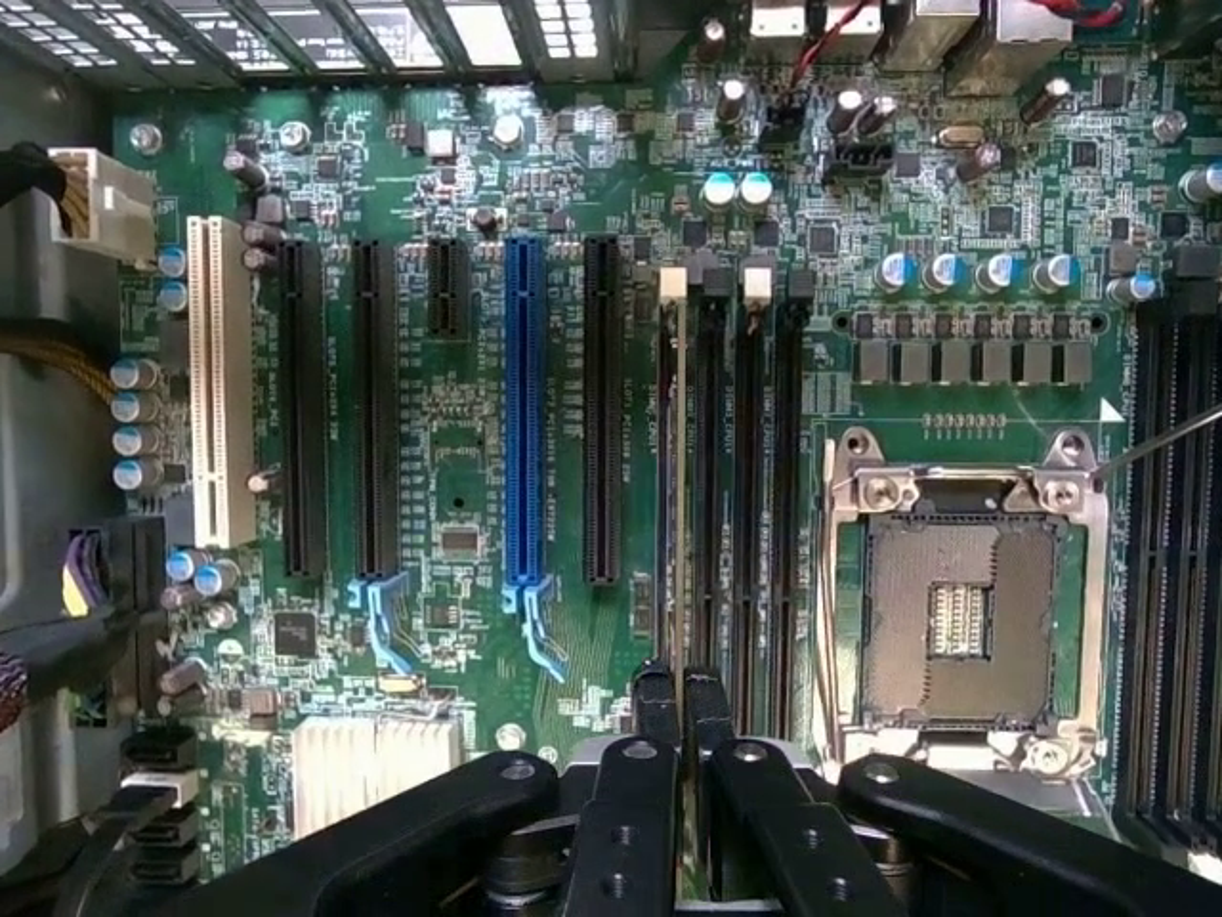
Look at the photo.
(1) Any idea how wide the square silver processor socket is? Measure in centimeters. No need to be exact.
Solution: 5 cm
(2) Compute the norm of the vector from the white end latch near column 673, row 281 to the square silver processor socket near column 961, row 610. Measure in centimeters. No need to be exact.
Solution: 12 cm
(3) please estimate depth for the large green motherboard
Measure in centimeters. No need to be exact.
Solution: 20 cm
